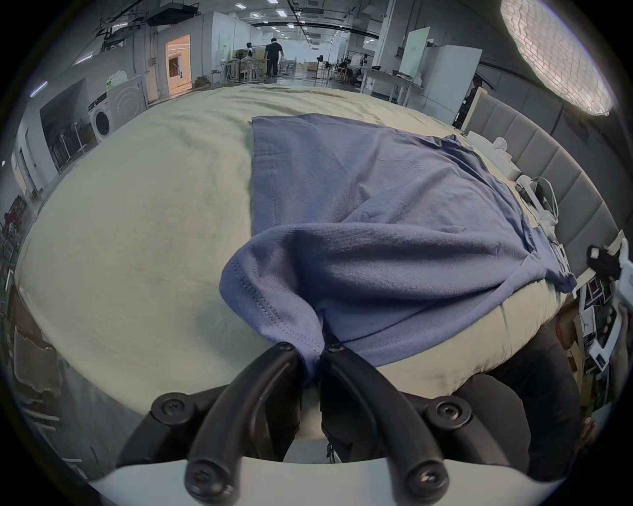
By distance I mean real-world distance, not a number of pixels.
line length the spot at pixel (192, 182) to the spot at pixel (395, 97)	520.7 centimeters
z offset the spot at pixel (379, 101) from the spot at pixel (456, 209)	44.7 centimeters
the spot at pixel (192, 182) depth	16.0 centimeters
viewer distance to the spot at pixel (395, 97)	321.8 centimeters
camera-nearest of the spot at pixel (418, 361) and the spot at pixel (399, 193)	the spot at pixel (418, 361)
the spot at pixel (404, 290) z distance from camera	11.6 centimeters
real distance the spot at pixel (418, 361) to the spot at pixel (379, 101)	97.3 centimeters
